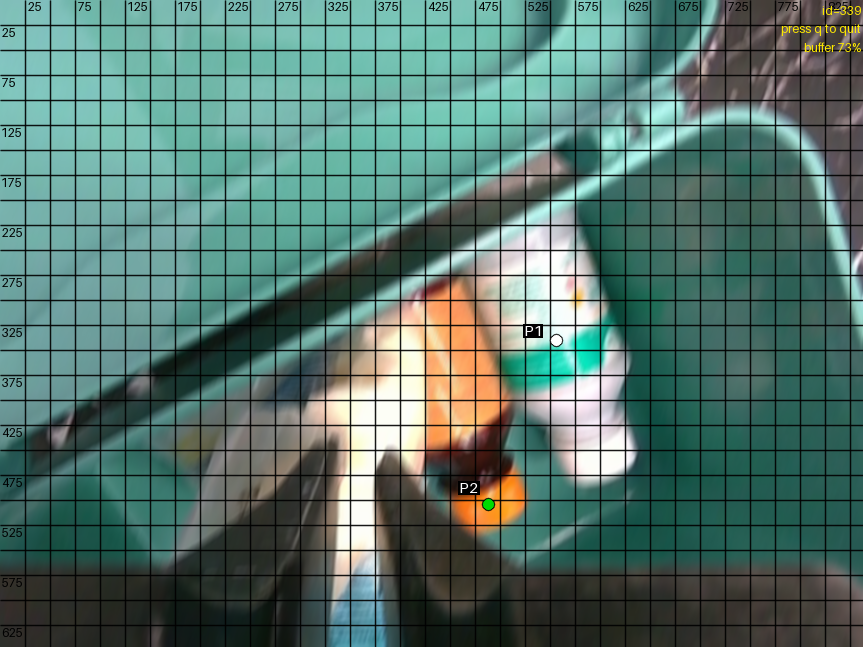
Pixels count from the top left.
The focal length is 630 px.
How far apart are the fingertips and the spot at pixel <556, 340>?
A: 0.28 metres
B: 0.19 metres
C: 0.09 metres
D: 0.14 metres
C
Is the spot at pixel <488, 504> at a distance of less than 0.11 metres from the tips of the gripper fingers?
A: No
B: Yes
B
